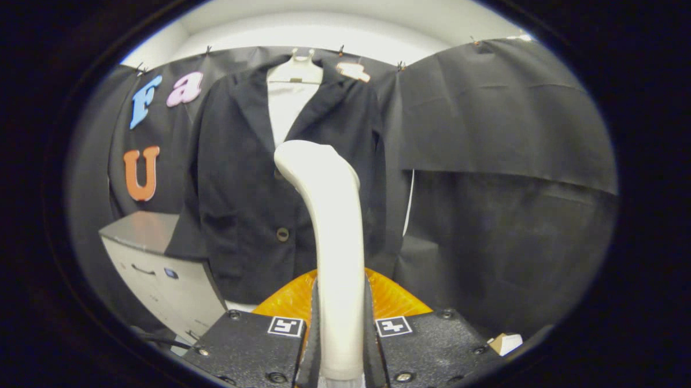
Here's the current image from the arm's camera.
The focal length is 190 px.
Given pixel (255, 217) and pixel (355, 137), the farther one from the lens is pixel (355, 137).
The depth of pixel (460, 130) exceeds that of pixel (305, 221) by 23.2 cm.
In camera coordinates, the dark jacket seen at (241, 205) has a depth of 29.1 cm.
